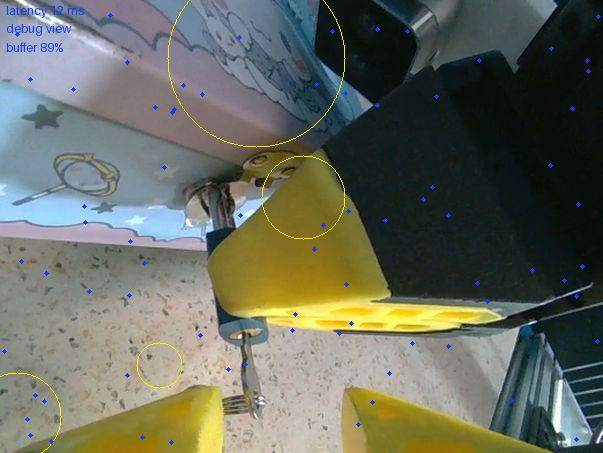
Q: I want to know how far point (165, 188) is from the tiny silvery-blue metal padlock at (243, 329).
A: Looks like 4.3 cm.
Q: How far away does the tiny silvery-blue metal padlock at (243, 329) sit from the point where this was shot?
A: Roughly 10.7 cm.
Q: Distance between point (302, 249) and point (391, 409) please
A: Just about 3.6 cm.
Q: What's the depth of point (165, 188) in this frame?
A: 12.0 cm or so.
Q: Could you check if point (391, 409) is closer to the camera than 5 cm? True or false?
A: False
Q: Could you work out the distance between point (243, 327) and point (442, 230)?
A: Roughly 5.0 cm in a straight line.
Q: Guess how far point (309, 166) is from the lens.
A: 10.0 cm.
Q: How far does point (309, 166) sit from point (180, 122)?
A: roughly 2.9 cm
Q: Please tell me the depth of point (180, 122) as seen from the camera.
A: 9.5 cm or so.
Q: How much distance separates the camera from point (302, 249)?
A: 9.7 cm, roughly.
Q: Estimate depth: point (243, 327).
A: Somewhere near 10.7 cm.
